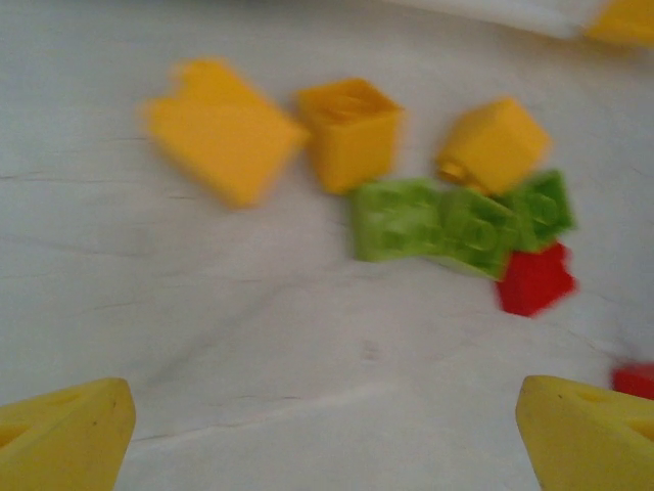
If a hand at the photo's centre retreats from the lime green lego near 539,204, does it go right or left?
=> Left.
Say someone nudges the red lego near 536,280 straight toward the middle of the picture. Would it slide left or right?
=> Left.
